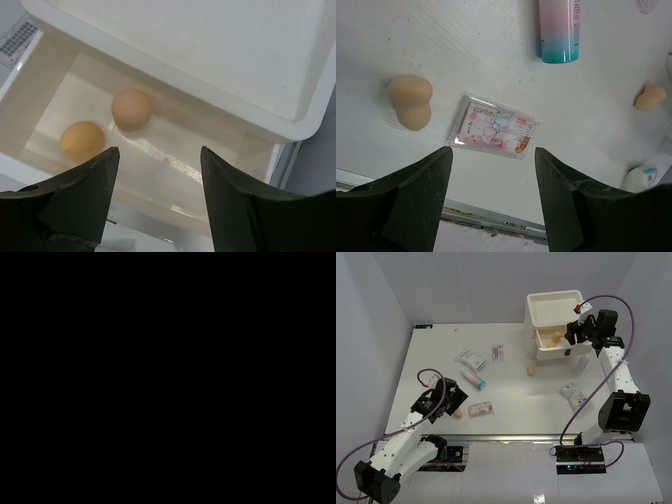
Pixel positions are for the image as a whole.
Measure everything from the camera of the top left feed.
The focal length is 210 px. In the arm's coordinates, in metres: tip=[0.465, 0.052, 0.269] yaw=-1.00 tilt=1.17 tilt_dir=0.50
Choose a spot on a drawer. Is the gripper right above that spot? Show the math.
Drawer: at (173, 163)
Going straight down, the gripper lands at: (149, 164)
Offset right in the image ≈ 0.028 m
Offset up in the image ≈ 0.002 m
Image right, in the arm's axes = (cos(yaw), sin(yaw)) = (cos(-1.00), sin(-1.00)) = (0.540, -0.841)
Image up, in the arm's axes = (-sin(yaw), cos(yaw)) = (0.841, 0.540)
Move = offset right × image right + offset up × image up = 0.028 × (0.540, -0.841) + 0.002 × (0.841, 0.540) = (0.017, -0.022) m
Goal = tip + move = (0.465, 0.052) + (0.017, -0.022) = (0.482, 0.030) m
Length of the move = √(0.017² + (-0.022)²) = 0.028 m
Lined up (within 0.02 m)? 0.028 ≥ 0.02, so no
